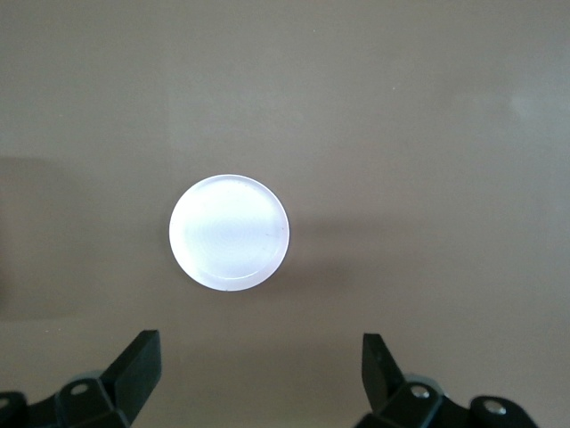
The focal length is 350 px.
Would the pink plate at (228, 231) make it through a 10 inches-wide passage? yes
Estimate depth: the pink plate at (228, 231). approximately 55.4 centimeters
